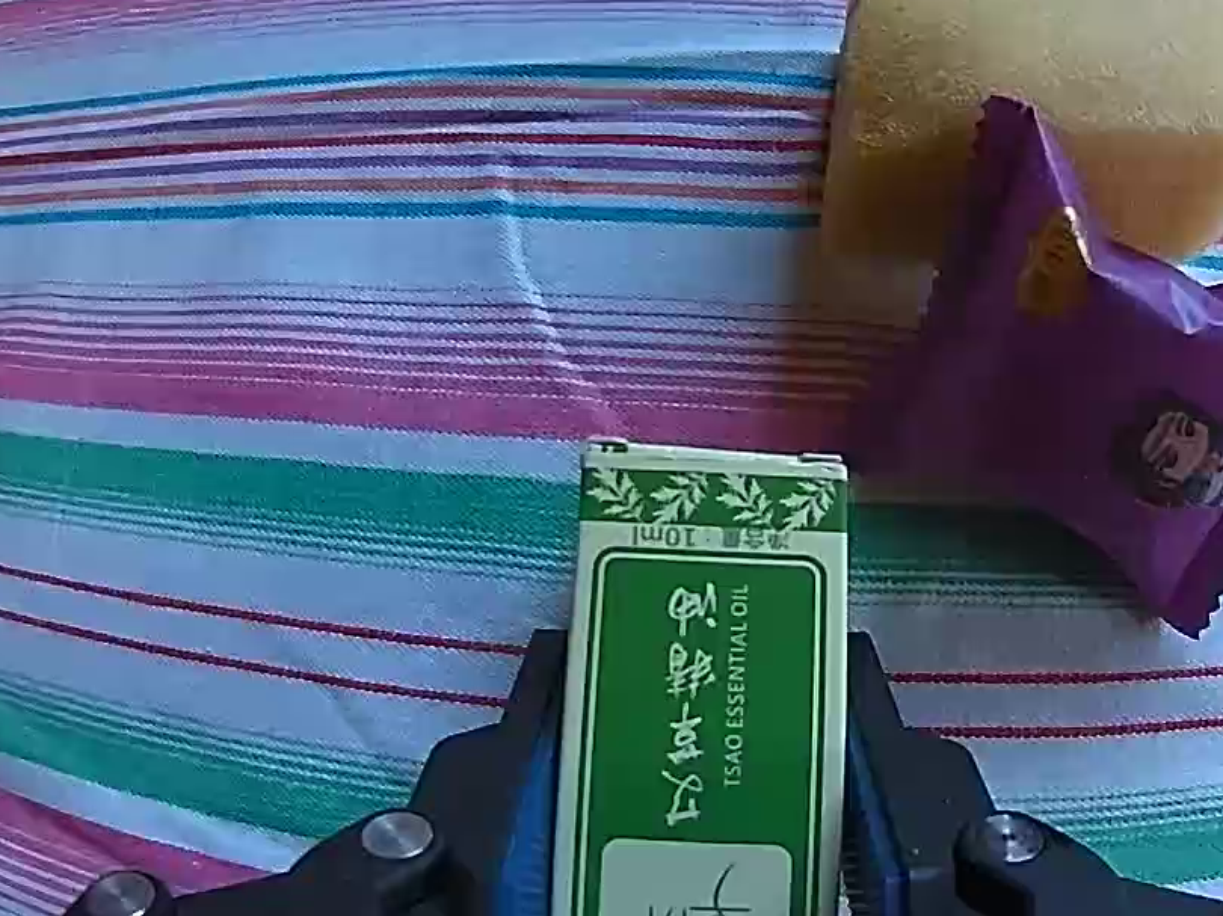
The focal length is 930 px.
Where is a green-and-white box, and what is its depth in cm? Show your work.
Pixel: (704, 652)
Edges: (562, 748), (841, 765)
Size in the image = √((841 − 562)² + (765 − 748)²) = 280 px
Physical size ≈ 2.9 cm
Distance from the camera = focal length × physical size / size in the image = 930 × 2.9 / 280 = 9.6 cm
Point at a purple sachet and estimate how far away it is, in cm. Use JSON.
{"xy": [1116, 393], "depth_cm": 10.8}
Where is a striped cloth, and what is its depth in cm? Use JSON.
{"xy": [293, 100], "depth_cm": 16.2}
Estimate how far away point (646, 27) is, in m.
0.166
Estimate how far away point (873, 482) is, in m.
0.134
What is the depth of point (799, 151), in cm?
15.5
